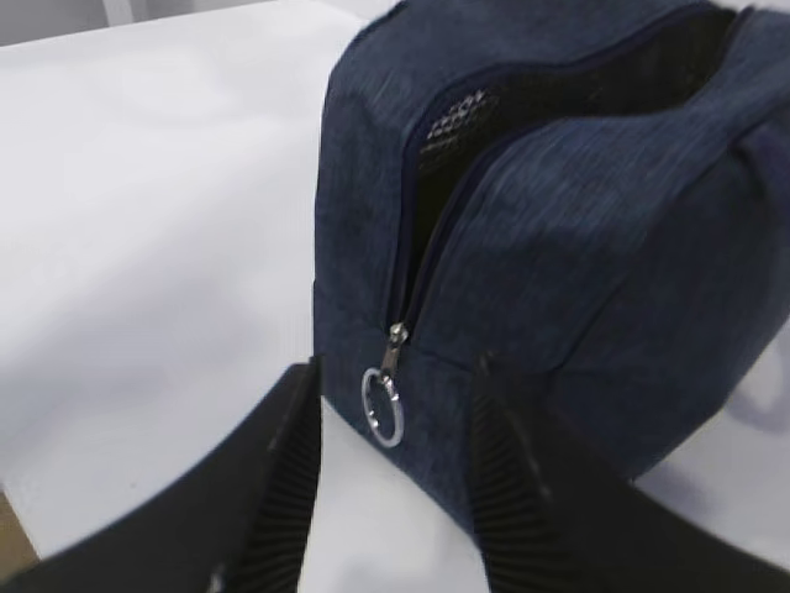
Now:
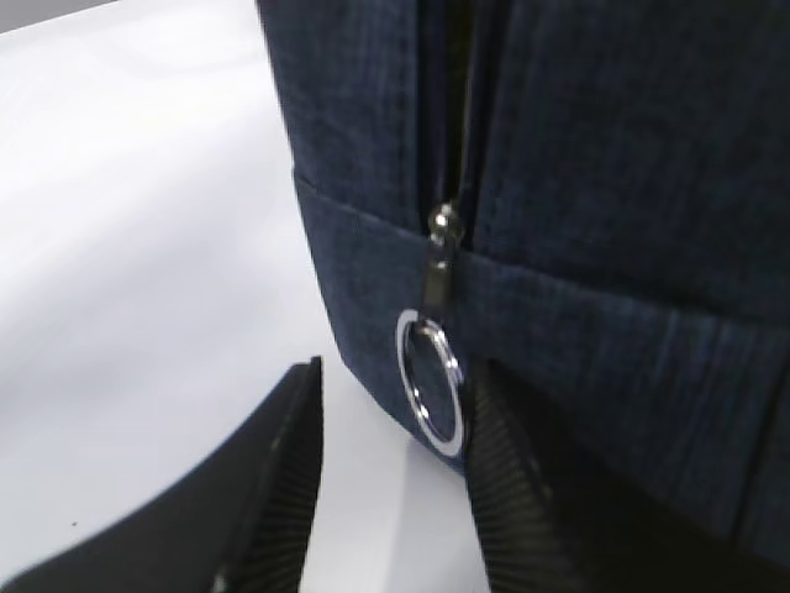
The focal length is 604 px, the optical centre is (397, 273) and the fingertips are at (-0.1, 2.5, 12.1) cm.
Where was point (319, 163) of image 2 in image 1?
[333, 288]
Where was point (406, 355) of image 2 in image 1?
[367, 391]
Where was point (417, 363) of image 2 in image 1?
[373, 396]
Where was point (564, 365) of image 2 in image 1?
[449, 403]
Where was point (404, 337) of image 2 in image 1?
[367, 382]
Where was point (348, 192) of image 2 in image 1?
[348, 305]
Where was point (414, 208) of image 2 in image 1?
[383, 320]
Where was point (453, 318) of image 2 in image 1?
[397, 375]
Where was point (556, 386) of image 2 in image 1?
[443, 413]
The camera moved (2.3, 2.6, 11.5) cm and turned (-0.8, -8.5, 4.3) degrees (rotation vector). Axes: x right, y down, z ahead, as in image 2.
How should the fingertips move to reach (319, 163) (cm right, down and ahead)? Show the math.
In image 1: (333, 288)
Lens distortion: small
Without the rotation = (333, 288) rotated by (0.8, 8.5, -4.3) degrees = (424, 281)
Parallax in y = 281 − 163 = 118 px
Pixels from centre = 281 − 273 = 8 px
Depth = (focal length × move down − pixels from centre × move ahead) ÷ parallax = (604 × 2.6 − 8 × 11.5) ÷ 118 = (1570.4 − 92) ÷ 118 = 1478.4 ÷ 118 = 12.5 cm
Right of the camera = (x − centre x) × depth ÷ focal length = (319 − 397) × 12.5 ÷ 604 = -1.6 cm
Down from the camera = (y − centre y) × depth ÷ focal length = (163 − 273) × 12.5 ÷ 604 = -2.3 cm
From the fingertips = (right, down, depth) − fingertips = (-1.6, -2.3, 12.5) − (-0.1, 2.5, 12.1) = (-1.5, -4.8, 0.4) cm
Is that point where the fingertips would close? no
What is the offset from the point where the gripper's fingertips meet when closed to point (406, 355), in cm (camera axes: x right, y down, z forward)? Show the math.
In image 1: (367, 391)
Lens distortion: too large to triangulate
Depth by eye ≈ 13.7 cm
Right of the camera = (x − centre x) × depth ÷ focal length = (406 − 397) × 13.7 ÷ 604 = 0.2 cm
Down from the camera = (y − centre y) × depth ÷ focal length = (355 − 273) × 13.7 ÷ 604 = 1.9 cm
From the fingertips = (right, down, depth) − fingertips = (0.2, 1.9, 13.7) − (-0.1, 2.5, 12.1) = (0.3, -0.6, 1.6) cm
Is that point where the fingertips would close? no
